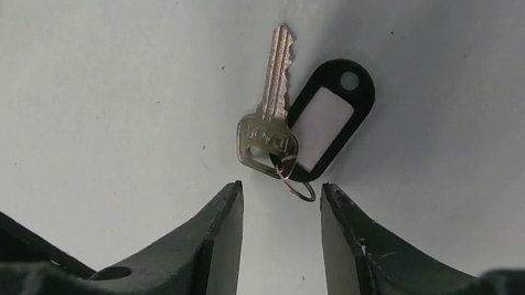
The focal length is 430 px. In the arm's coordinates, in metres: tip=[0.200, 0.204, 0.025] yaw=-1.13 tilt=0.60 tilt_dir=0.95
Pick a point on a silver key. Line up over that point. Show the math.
Silver key: at (261, 130)
Going straight down, the gripper lands at: (295, 172)
Error right in the image ≈ -0.013 m
Error up in the image ≈ 0.014 m
Image right, in the arm's axes = (cos(yaw), sin(yaw)) = (cos(-1.13), sin(-1.13)) = (0.427, -0.904)
Image up, in the arm's axes = (-sin(yaw), cos(yaw)) = (0.904, 0.427)
Move = error right * image right + error up * image up = -0.013 * (0.427, -0.904) + 0.014 * (0.904, 0.427) = (0.007, 0.018) m
Target = tip + move = (0.200, 0.204) + (0.007, 0.018) = (0.207, 0.222) m
Length of the move = sqrt(0.007^2 + 0.018^2) = 0.019 m
Lined up before moving (within 0.02 m)? 0.019 < 0.02, so yes
